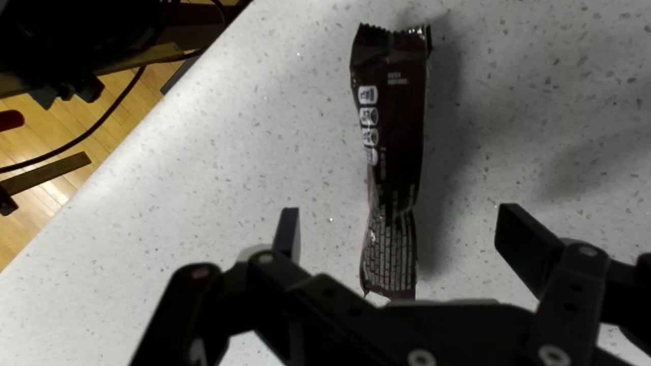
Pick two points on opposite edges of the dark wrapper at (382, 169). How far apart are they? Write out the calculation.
Actual span ≈ 12.2 cm
Opposite edges: (375, 292), (392, 32)
Span in the image = √((392 − 375)² + (292 − 32)²) = 261 px
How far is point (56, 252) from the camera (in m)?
0.26
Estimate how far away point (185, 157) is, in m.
0.21
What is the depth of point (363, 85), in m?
0.15
